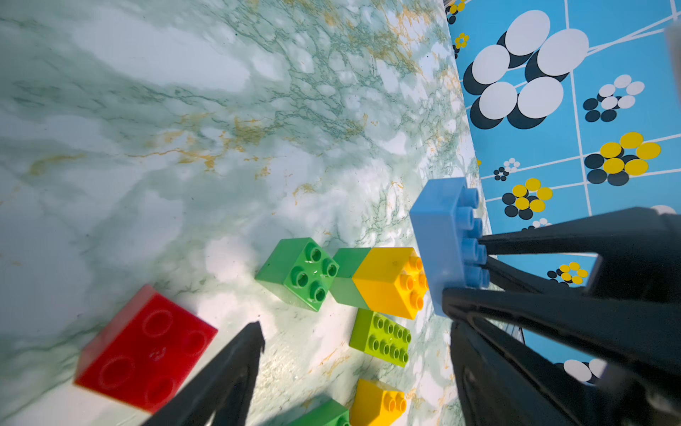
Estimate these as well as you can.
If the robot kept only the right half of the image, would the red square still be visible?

no

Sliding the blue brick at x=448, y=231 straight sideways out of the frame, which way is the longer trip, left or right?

left

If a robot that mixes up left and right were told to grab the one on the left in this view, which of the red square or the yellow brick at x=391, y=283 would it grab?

the yellow brick

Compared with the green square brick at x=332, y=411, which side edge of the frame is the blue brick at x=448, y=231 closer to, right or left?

right

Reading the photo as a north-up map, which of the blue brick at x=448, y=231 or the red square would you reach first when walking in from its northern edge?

the blue brick

